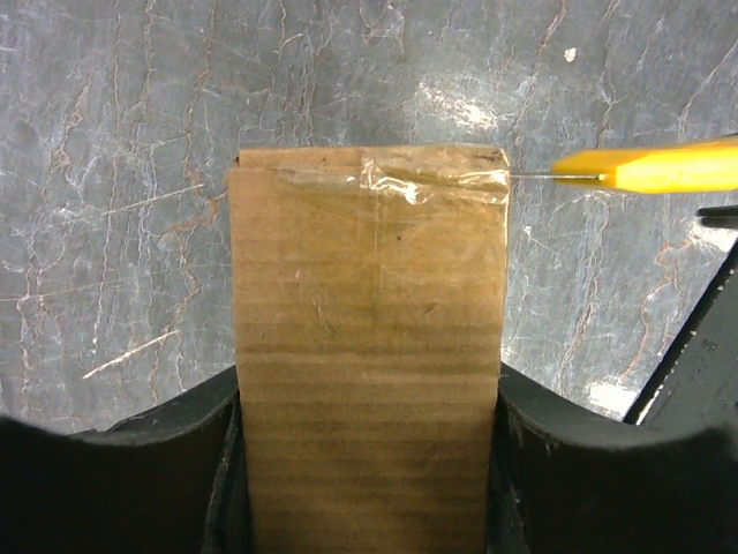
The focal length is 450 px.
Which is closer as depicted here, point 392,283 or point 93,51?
point 392,283

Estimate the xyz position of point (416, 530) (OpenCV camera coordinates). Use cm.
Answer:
(0.8, 5.0, 8.9)

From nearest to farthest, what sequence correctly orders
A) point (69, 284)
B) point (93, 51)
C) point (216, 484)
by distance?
point (216, 484) < point (93, 51) < point (69, 284)

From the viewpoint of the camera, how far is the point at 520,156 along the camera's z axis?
0.847 ft

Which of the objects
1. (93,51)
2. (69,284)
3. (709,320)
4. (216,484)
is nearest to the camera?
(216,484)

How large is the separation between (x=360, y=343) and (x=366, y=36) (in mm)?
210

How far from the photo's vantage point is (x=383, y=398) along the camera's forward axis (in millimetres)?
85

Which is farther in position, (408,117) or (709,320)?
(709,320)

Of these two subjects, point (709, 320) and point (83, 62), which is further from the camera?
point (709, 320)

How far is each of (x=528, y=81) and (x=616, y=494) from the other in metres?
0.249

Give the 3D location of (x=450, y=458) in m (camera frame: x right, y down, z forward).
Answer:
(0.014, 0.035, 0.087)

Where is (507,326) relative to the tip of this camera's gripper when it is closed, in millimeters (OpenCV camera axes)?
(84, 11, 133)

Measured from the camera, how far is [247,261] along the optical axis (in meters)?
0.083

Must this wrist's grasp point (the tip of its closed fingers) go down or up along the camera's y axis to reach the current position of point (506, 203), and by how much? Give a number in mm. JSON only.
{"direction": "up", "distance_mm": 32}

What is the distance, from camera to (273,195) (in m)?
0.081

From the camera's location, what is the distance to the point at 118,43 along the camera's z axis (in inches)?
9.20

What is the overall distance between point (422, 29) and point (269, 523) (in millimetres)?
240

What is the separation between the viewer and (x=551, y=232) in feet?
0.884

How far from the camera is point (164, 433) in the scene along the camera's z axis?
0.218 feet

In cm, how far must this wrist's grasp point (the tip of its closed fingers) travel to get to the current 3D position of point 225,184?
15.1

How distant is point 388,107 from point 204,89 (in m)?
0.099

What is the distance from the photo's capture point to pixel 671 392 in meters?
0.299

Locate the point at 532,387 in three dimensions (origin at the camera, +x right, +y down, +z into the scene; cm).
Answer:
(3.2, 2.2, 9.4)

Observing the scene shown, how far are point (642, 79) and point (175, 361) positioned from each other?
31.9cm

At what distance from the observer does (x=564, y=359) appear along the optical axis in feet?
0.951

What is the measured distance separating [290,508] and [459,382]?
42 mm

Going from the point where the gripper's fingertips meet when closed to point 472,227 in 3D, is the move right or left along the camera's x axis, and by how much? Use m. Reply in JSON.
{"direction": "right", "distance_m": 0.019}
